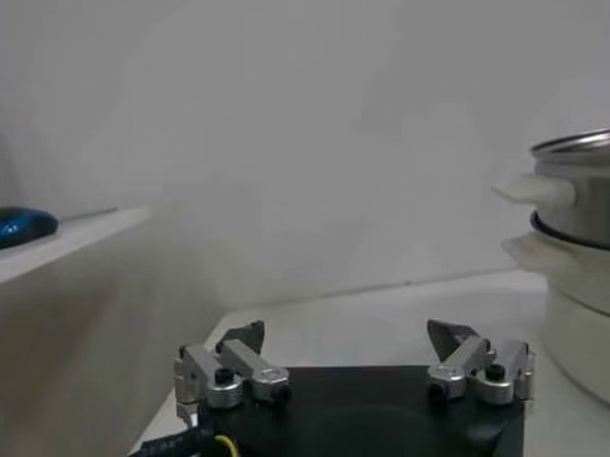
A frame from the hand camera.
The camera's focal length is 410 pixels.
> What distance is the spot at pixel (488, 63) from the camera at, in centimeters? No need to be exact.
60 centimeters
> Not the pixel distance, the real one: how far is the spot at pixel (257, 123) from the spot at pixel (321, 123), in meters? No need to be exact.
0.10 meters
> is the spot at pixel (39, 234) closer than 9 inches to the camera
No
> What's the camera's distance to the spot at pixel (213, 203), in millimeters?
688 millimeters
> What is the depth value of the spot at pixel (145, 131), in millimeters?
672 millimeters
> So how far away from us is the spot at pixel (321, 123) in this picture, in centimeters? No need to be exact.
64 centimeters
